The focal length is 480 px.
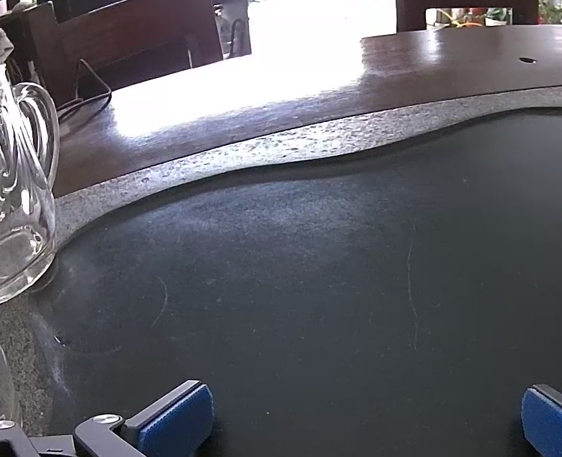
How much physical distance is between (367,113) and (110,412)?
260 millimetres

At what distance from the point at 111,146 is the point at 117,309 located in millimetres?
184

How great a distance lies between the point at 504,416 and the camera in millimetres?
134

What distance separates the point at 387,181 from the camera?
256 mm

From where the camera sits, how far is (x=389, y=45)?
47.9 cm

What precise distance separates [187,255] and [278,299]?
5.6 cm

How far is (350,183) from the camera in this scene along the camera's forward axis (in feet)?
0.848

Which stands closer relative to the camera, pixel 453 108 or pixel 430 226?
pixel 430 226

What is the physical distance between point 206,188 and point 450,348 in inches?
6.51

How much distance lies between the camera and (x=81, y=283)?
0.718ft

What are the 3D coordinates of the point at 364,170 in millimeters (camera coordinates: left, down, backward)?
(-47, -33, -269)

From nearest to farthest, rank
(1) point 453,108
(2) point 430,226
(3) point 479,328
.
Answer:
(3) point 479,328, (2) point 430,226, (1) point 453,108

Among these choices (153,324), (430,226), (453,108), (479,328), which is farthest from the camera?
(453,108)

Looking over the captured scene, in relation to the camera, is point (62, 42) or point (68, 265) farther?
point (62, 42)

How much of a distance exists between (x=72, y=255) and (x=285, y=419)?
152 millimetres

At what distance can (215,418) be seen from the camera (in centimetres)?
15.1

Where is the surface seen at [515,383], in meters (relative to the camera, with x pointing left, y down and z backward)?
(-0.079, 0.052, -0.143)

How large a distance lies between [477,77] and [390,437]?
34.4 centimetres

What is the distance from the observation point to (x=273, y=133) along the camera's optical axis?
0.321 meters

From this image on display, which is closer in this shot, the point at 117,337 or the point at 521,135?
the point at 117,337

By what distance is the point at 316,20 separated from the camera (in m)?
3.325

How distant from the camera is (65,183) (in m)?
0.310

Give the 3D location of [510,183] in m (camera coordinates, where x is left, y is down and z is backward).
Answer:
(-0.126, -0.027, -0.245)
